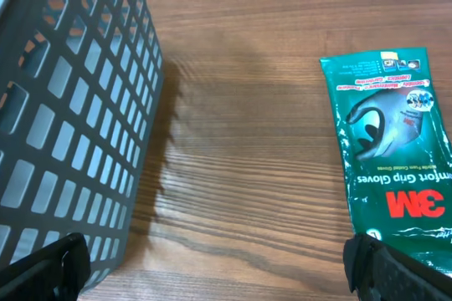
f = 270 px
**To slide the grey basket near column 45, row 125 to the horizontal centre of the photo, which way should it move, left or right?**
right

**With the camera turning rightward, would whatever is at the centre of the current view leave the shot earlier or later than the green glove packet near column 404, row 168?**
earlier

